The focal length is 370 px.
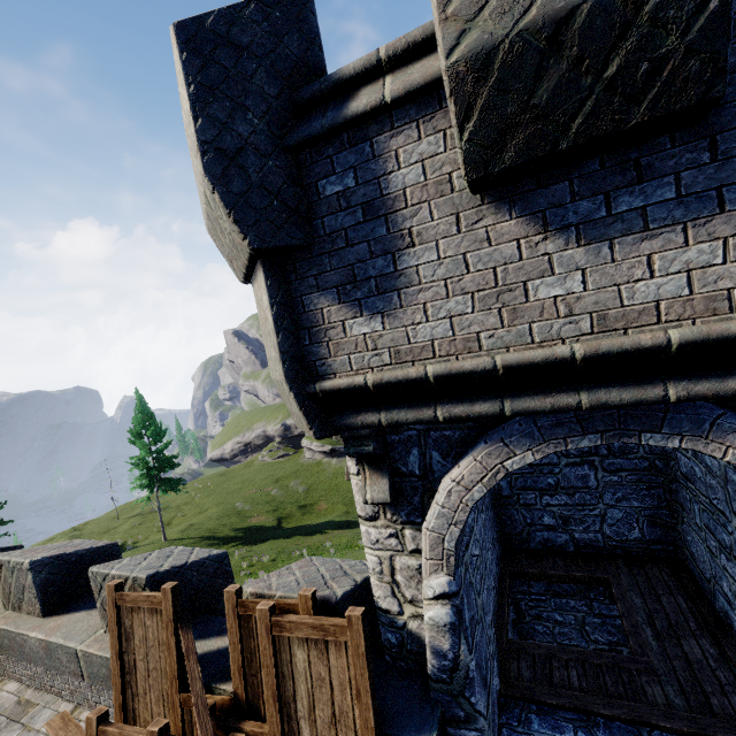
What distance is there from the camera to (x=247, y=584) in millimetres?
4453

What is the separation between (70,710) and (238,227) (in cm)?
778

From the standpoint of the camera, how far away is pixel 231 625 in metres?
4.12

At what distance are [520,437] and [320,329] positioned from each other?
196cm

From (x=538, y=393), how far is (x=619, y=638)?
729 cm

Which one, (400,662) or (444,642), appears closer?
(444,642)

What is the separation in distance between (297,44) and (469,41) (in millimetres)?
1855

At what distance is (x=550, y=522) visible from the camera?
7.14m

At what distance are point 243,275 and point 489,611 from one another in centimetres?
505

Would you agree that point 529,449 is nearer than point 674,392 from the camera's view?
No

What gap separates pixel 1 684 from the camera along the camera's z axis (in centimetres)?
645

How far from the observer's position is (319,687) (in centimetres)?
361

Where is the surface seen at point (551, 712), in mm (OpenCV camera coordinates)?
(2194, 4120, 4402)

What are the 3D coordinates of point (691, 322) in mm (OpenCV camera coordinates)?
(2053, -288, 2334)

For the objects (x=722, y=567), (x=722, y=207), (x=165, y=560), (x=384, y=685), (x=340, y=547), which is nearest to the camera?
(x=722, y=207)

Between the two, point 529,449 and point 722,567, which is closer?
point 529,449

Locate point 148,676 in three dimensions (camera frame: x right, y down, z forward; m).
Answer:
(-2.70, 3.81, 4.54)

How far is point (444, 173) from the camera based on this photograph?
2762 mm

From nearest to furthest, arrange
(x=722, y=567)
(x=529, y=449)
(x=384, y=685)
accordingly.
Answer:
1. (x=529, y=449)
2. (x=384, y=685)
3. (x=722, y=567)

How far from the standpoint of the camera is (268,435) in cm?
6756

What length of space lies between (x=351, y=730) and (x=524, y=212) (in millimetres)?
4794

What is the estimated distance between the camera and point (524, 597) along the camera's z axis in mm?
7547

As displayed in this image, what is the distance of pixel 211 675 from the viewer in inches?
178
